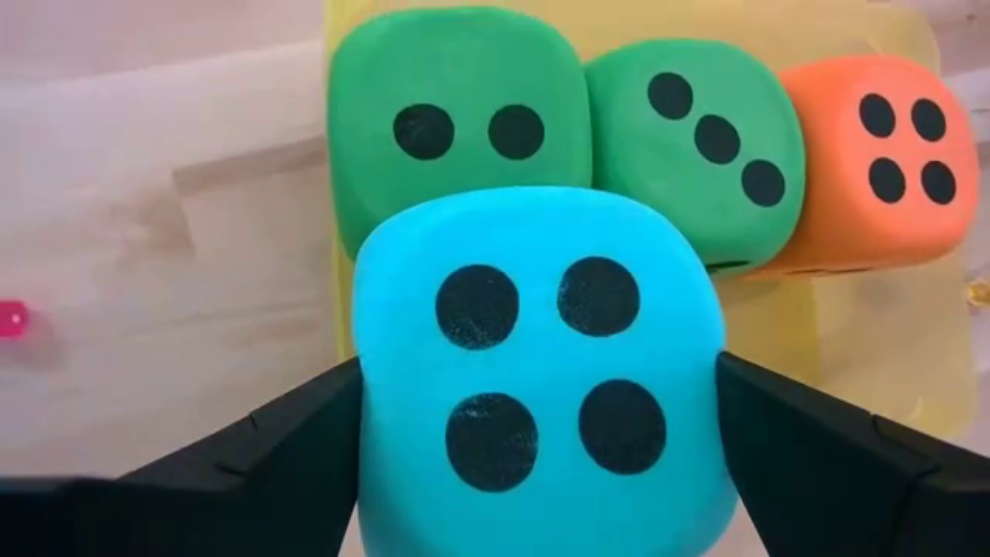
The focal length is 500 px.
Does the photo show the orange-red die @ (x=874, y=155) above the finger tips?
Yes.
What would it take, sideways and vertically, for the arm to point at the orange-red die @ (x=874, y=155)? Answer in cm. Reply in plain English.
In the wrist camera view, aligning the jaws with the orange-red die @ (x=874, y=155) takes a move of 12.1 cm to the right and 3.8 cm up.
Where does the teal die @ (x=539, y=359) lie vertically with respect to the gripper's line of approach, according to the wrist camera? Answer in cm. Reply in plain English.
The tool-frame vertical offset from the gripper line to the teal die @ (x=539, y=359) comes out to 1.0 cm up.
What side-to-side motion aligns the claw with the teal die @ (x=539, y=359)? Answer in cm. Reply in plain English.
The left/right gap between the gripper fingers and the teal die @ (x=539, y=359) measures 0.3 cm to the left.
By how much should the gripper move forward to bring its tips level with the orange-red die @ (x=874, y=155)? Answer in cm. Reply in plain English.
The approach-axis offset between the TCP and the orange-red die @ (x=874, y=155) is 8.2 cm.
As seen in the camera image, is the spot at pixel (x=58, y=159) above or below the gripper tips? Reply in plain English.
In the camera image, the spot at pixel (x=58, y=159) is above the gripper tips.
